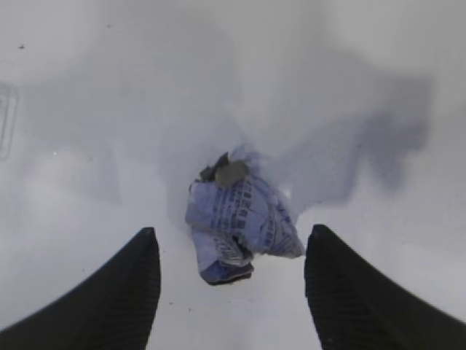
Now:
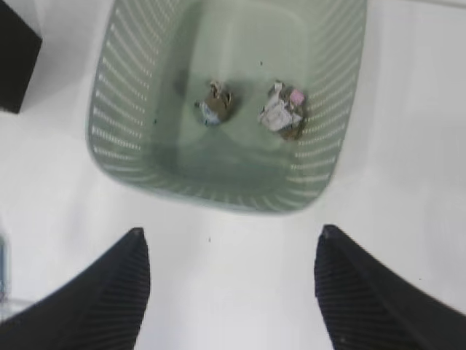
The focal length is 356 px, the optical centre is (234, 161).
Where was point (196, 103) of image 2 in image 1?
out of view
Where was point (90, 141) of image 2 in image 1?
out of view
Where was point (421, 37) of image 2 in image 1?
out of view
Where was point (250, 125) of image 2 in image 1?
out of view
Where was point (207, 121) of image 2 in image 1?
out of view
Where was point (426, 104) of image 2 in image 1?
out of view
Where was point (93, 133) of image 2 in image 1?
out of view
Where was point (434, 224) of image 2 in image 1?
out of view
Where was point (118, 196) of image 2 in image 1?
out of view
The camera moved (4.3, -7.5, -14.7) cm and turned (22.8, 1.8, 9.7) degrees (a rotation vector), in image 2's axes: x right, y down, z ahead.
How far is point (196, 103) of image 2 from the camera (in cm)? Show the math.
Same point in image 1: out of view, so can't triangulate
Depth ≈ 30.2 cm
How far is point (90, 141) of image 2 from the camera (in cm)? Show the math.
Same point in image 1: out of view, so can't triangulate
Depth ≈ 20.5 cm
